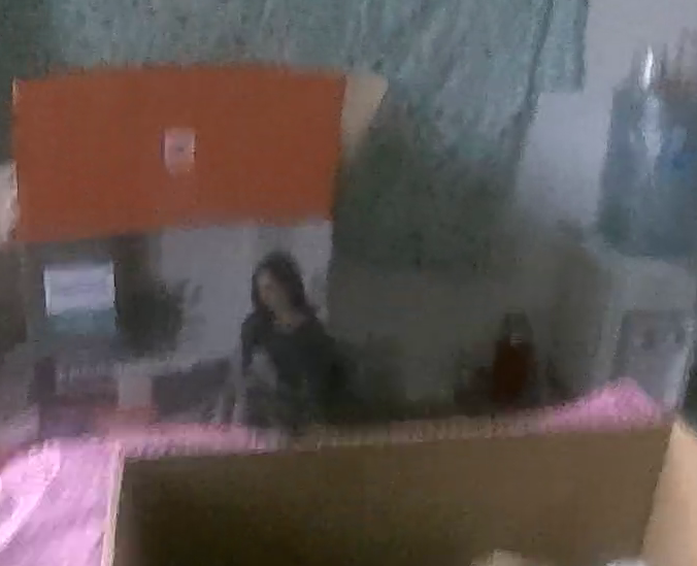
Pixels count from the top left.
Find the distance between pixel (604,245) and the camera. I need it in m. Tell me briefly. Answer: Close to 1.65 m.
How far into the scene is pixel (477,61), counting from the camera? I need it in m. Tell me briefly. Answer: It's 1.62 m away.
Pixel (503,50) is how far from the camera? I need it in m. Tell me briefly. Answer: Somewhere near 1.62 m.
Along the viewing direction, how far away is pixel (470,244)? I need it in m. Tell me briefly. Answer: Its depth is about 1.73 m.
depth of pixel (466,139)
I need it in m. Tell me briefly. Answer: It's 1.67 m away.
is pixel (115,31) further away than 2.4 m from cam
Return a boolean. Answer: false
